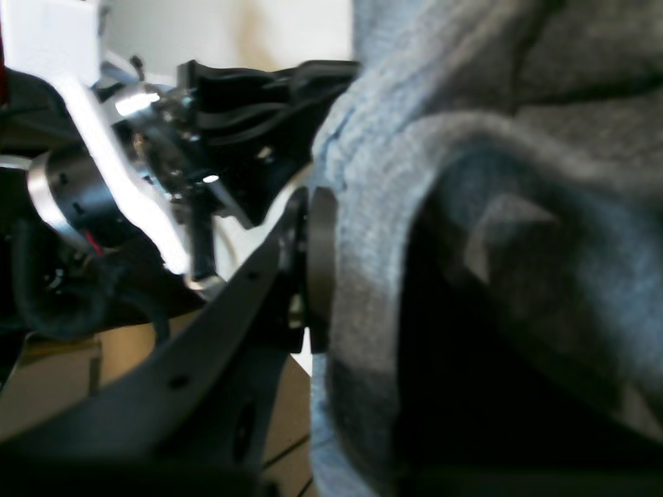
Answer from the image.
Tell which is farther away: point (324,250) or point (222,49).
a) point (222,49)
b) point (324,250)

a

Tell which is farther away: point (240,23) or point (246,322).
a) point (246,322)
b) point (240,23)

b

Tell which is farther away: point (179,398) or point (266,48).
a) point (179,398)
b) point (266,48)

b

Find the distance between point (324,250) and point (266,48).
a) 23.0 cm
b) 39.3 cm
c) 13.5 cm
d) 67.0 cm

a

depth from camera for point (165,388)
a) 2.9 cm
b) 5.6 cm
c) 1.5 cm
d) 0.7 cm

b

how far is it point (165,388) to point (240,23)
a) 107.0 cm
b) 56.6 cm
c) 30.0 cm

c

